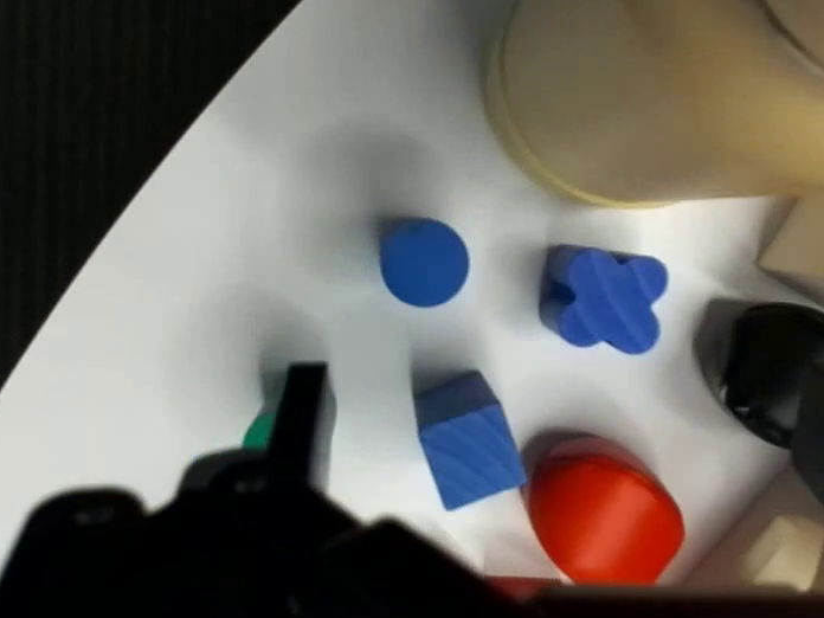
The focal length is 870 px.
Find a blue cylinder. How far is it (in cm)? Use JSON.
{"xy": [424, 262], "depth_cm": 28.2}
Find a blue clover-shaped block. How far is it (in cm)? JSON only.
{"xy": [606, 300], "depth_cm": 30.6}
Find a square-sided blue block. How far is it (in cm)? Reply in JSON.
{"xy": [471, 441], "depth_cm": 29.0}
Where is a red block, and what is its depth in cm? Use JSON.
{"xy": [603, 520], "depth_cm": 30.8}
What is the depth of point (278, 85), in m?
0.334
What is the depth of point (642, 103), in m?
0.187
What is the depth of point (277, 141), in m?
0.336
